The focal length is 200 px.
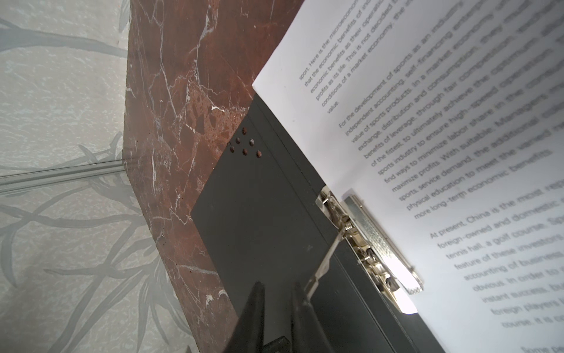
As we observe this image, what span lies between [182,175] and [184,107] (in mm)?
112

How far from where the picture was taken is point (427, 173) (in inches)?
4.45

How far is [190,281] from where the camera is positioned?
441 mm

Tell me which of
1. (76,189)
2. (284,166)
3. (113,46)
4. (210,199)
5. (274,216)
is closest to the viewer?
(284,166)

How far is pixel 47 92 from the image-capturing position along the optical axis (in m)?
0.416

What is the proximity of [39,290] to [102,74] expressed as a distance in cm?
50.3

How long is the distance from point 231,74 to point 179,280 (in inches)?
18.87

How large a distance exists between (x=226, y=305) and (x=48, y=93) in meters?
0.547

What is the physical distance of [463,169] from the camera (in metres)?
0.103

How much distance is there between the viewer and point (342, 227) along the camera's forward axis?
15.1 cm

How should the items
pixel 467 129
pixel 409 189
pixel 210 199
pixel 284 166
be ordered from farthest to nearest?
pixel 210 199 > pixel 284 166 > pixel 409 189 > pixel 467 129

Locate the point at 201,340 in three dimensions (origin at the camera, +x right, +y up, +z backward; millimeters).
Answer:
(-174, -365, -480)

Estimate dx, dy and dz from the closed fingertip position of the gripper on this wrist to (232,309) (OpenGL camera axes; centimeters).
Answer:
(-6.9, -15.4, -23.8)

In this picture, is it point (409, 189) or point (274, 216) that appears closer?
point (409, 189)

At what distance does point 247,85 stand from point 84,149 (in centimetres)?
64.5

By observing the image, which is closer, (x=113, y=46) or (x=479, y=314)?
(x=479, y=314)

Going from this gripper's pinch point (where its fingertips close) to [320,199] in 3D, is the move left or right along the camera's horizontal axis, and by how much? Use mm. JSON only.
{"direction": "right", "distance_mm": 39}

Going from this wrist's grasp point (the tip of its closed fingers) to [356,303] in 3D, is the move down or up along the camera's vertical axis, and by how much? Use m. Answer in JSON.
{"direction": "down", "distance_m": 0.048}

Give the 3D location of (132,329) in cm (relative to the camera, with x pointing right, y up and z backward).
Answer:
(-37.9, -37.9, -53.1)

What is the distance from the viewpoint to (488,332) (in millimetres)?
110

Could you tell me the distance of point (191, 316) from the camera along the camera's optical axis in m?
0.493

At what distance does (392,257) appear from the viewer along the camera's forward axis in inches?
5.18

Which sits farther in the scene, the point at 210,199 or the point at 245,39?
the point at 210,199

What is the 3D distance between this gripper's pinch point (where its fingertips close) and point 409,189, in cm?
9.7

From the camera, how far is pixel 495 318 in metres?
0.107

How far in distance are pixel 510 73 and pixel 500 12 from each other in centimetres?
2.4

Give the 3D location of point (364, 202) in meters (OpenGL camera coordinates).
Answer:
(0.063, -0.016, -0.139)
